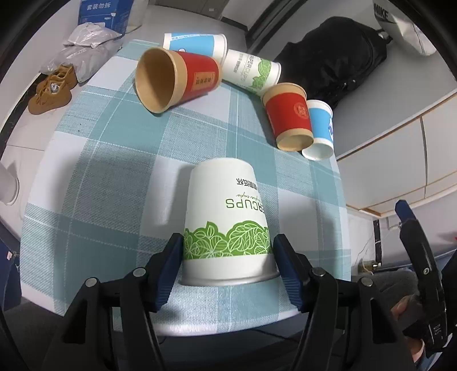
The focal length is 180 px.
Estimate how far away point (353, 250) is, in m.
1.009
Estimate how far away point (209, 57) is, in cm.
15.9
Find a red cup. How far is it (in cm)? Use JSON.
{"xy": [284, 101], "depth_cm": 20.0}
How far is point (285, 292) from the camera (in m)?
0.165
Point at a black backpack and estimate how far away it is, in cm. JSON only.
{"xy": [322, 67], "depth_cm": 31.4}
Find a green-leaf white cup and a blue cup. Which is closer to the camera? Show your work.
Green-leaf white cup: at (227, 245), depth ≈ 8.7 cm
Blue cup: at (321, 114), depth ≈ 22.4 cm
Depths: 8.7 < 22.4
Answer: green-leaf white cup
